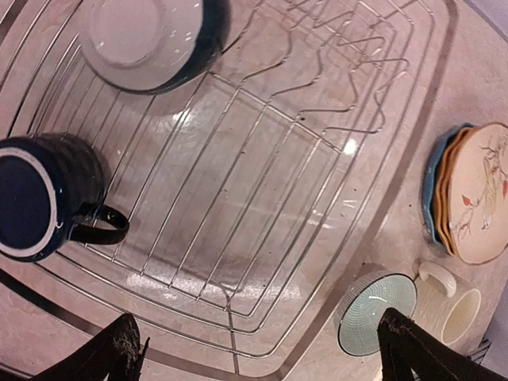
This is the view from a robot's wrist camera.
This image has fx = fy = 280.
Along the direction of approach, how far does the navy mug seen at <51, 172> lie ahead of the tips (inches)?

~2.6 in

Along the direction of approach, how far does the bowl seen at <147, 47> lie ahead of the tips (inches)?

~4.1 in

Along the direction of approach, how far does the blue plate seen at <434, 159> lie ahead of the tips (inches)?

~9.2 in

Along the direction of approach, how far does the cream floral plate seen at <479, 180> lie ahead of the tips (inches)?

~8.1 in

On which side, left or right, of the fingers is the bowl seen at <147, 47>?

left

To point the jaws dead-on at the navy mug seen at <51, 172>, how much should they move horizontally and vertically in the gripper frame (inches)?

left 4.8 in and up 1.5 in

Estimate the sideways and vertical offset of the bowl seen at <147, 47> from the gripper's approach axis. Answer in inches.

left 2.5 in and up 4.0 in

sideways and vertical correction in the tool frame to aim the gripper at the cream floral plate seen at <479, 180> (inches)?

right 11.8 in and down 1.1 in

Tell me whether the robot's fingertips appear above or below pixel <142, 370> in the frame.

above

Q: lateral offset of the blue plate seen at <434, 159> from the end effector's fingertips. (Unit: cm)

right 23.2 cm

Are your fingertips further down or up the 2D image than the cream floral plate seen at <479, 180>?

down

